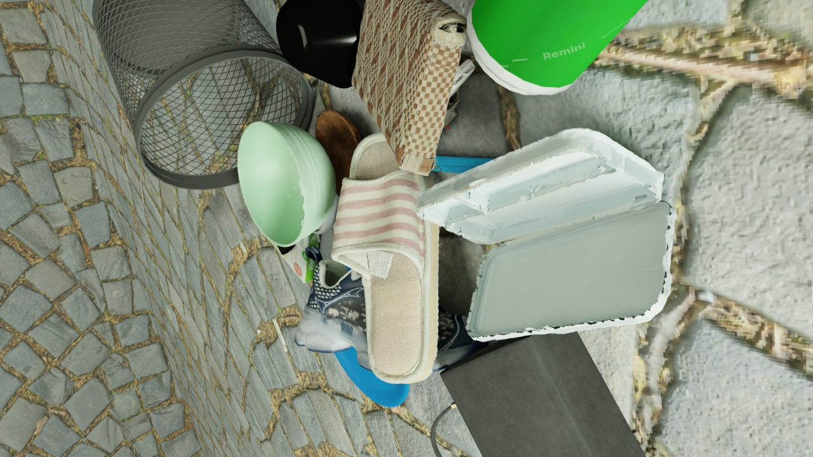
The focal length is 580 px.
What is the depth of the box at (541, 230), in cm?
44.5
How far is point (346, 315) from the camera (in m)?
0.628
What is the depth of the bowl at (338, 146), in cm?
70.1
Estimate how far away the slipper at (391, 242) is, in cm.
59.6
